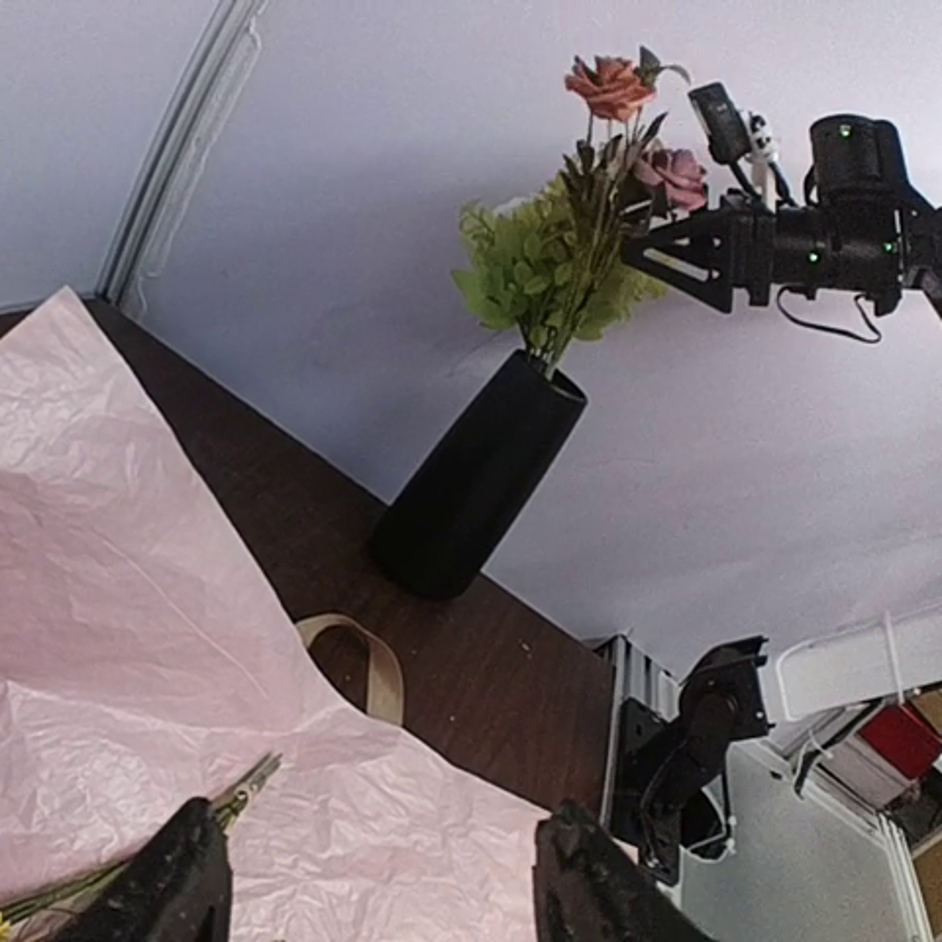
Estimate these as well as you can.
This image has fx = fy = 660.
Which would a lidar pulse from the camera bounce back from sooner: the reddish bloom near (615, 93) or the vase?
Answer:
the reddish bloom
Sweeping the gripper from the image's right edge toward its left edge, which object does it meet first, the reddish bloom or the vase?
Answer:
the reddish bloom
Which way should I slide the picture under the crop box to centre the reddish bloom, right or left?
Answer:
left
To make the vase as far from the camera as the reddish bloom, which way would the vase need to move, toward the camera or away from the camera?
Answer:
toward the camera
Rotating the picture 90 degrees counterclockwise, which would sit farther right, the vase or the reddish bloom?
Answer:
the vase
